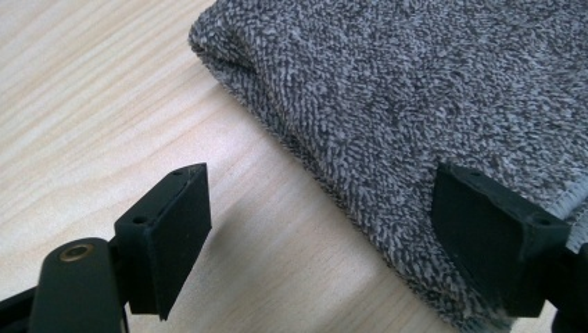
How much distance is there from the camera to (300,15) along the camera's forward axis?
0.10 m

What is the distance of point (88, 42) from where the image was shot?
14.6 centimetres

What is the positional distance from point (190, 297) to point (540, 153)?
0.12 m

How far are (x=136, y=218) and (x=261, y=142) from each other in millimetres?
65

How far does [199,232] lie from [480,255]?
0.07 meters

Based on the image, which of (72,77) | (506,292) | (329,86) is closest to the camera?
(506,292)

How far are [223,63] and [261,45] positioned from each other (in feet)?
0.07

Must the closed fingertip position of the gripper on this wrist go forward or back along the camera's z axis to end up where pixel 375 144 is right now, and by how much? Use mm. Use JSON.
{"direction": "back", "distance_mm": 24}

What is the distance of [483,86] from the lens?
0.10m

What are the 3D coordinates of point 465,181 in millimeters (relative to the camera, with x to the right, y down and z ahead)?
(42, 4, 74)

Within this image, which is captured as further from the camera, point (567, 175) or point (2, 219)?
point (2, 219)

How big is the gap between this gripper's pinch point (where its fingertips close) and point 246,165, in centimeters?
3.0

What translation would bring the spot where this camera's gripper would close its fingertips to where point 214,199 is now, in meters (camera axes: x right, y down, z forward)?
(-0.040, 0.005, 0.001)

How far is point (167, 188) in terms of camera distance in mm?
77

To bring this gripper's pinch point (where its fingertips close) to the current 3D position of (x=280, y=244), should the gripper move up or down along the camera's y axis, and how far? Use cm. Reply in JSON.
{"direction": "down", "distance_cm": 2.0}

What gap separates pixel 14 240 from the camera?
0.363 ft

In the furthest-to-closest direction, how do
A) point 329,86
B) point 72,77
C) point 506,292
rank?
point 72,77
point 329,86
point 506,292

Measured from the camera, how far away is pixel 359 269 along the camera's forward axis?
0.10 m

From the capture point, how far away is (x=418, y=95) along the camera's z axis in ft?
0.31

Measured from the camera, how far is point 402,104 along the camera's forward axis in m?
0.09

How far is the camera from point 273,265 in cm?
10.5

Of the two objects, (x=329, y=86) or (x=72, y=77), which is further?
(x=72, y=77)

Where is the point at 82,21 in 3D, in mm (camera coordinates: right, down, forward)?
(-107, -73, 151)

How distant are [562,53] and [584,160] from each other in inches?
1.58

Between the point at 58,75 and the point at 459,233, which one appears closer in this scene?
the point at 459,233

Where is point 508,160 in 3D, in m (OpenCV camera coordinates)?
(0.062, -0.002, 0.086)

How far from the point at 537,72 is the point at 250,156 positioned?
0.337 ft
